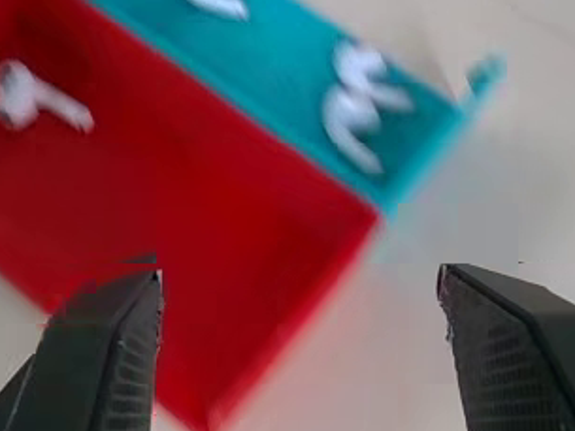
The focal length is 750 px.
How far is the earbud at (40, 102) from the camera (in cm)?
24.0
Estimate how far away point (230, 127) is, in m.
0.231
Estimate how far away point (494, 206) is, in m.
0.259
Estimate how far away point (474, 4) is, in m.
0.312
